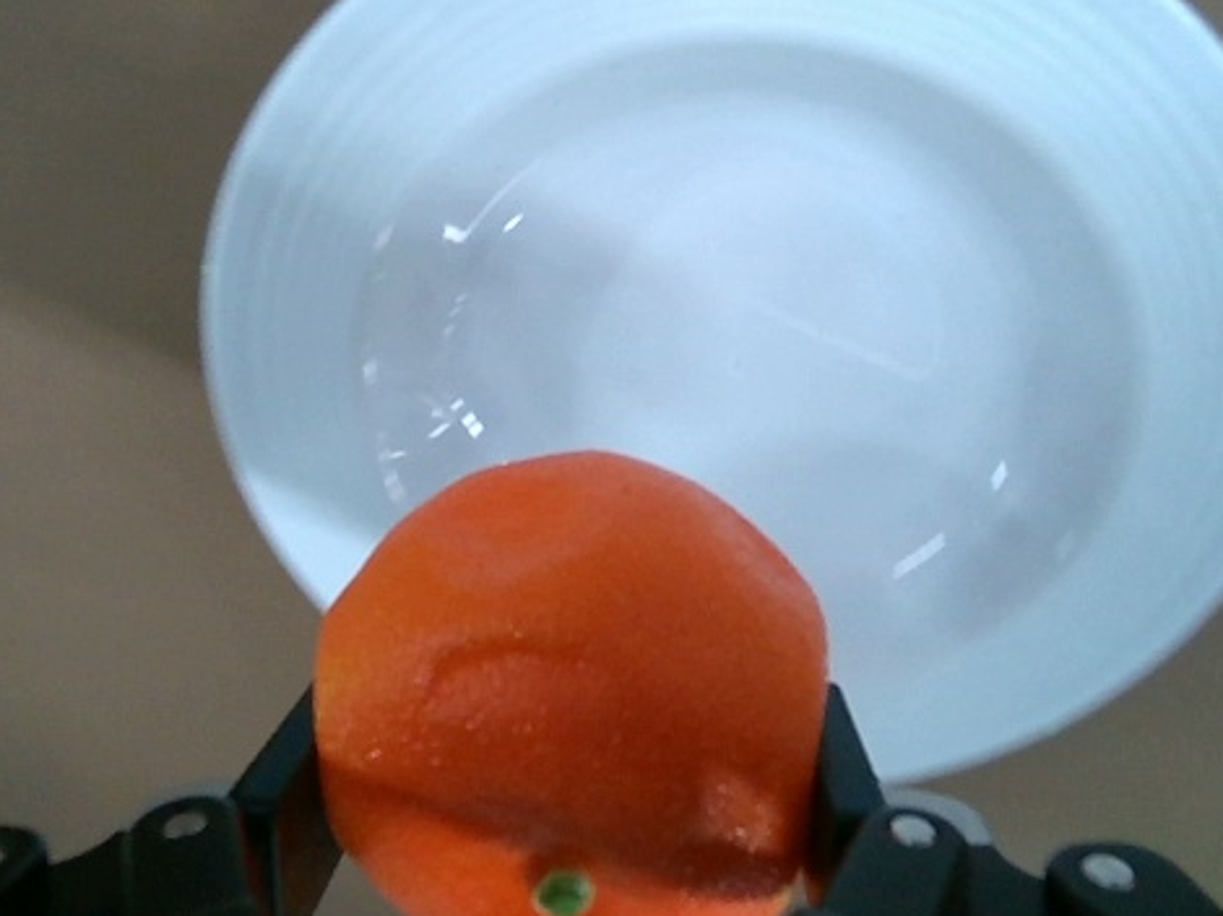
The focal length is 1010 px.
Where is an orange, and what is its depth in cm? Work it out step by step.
Location: (571, 667)
Endpoints: (316, 720), (820, 720)
Size in pixels = 820 − 316 = 504 px
True size ≈ 6.5 cm
Depth = focal length × true size / size in pixels = 1010 × 6.5 / 504 = 13.0 cm
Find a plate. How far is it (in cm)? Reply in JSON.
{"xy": [797, 173], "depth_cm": 19.8}
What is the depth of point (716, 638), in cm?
12.5
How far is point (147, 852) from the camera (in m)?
0.107
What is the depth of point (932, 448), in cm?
22.3
